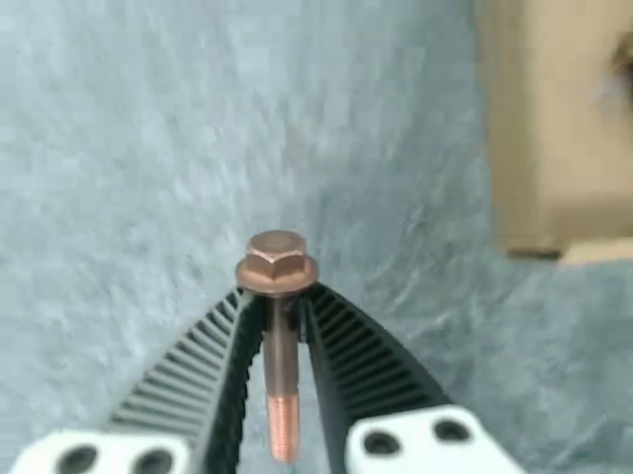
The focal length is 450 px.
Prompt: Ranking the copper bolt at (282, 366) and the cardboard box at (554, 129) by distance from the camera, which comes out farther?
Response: cardboard box

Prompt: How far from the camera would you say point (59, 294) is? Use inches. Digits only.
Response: 7

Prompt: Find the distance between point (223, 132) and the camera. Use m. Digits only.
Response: 0.17

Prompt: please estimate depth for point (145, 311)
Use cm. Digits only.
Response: 17

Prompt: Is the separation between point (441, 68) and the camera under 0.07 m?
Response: No

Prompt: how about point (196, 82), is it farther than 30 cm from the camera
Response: No

